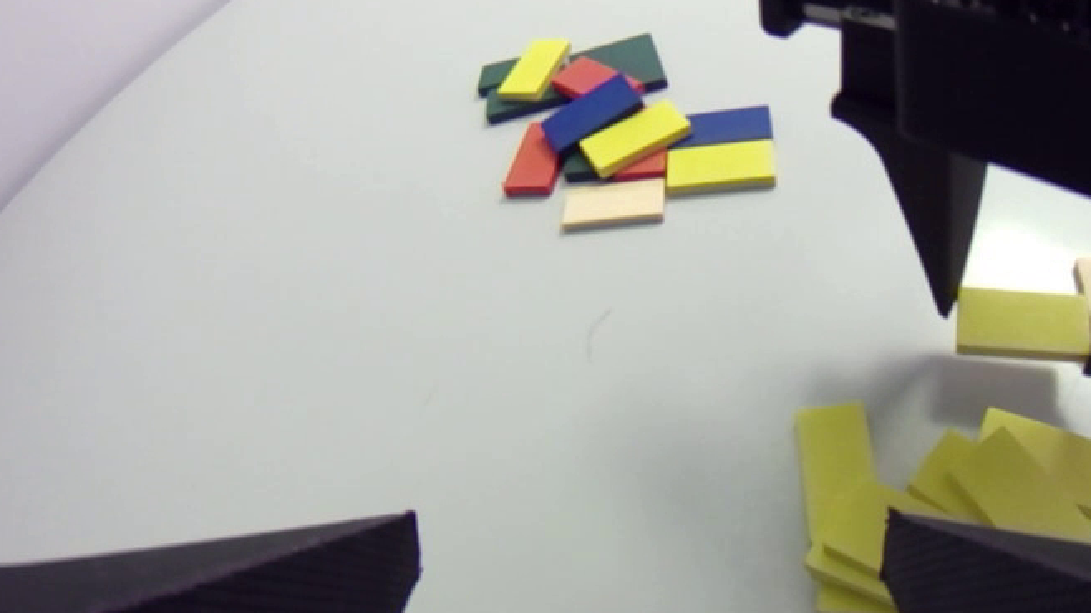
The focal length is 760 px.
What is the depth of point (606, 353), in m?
0.26
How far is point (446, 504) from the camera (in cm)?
23.6
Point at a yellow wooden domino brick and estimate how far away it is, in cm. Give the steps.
Position in the image: (645, 133)
Opposite edges: (588, 161), (680, 114)
Size in pixels = sqrt((680 - 588)**2 + (161 - 114)**2) = 103 px
Actual size ~ 4.2 cm
Distance = focal length * actual size / size in pixels = 760 * 4.2 / 103 = 31.0 cm
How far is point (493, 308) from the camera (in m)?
0.28
